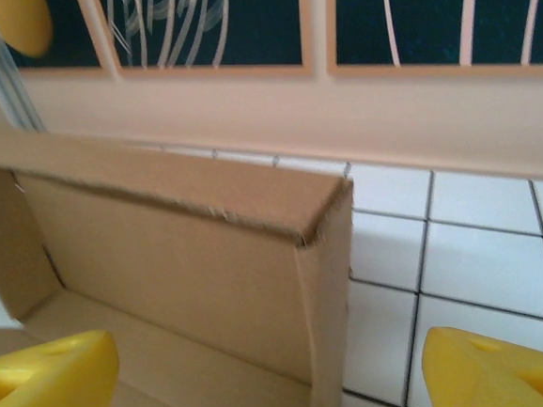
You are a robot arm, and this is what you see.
the cardboard at pixel [209, 262] depth along approach from fingertips = 12 cm
the cardboard at pixel [209, 262] lateral offset from the gripper axis = 3 cm left
